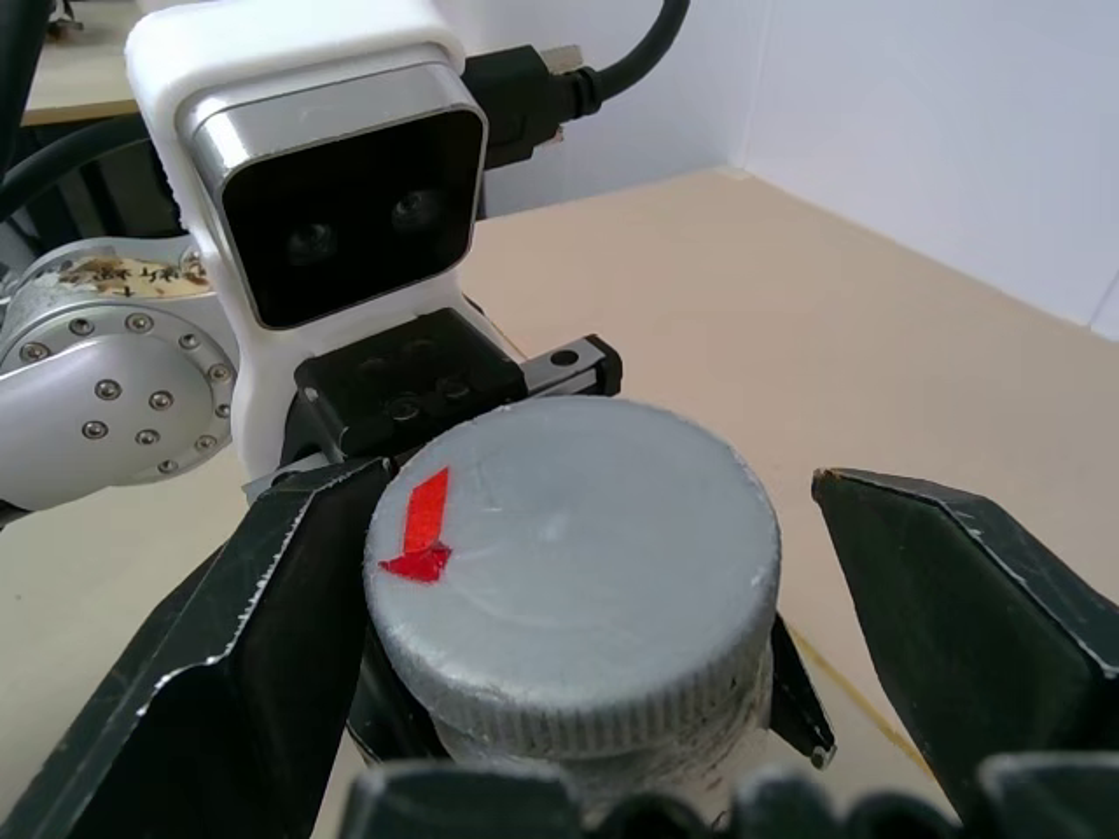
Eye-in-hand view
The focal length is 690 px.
Measured from the camera, the grey lid is 0.07 meters away.
To grasp the grey lid, the gripper must open about 0.05 meters.
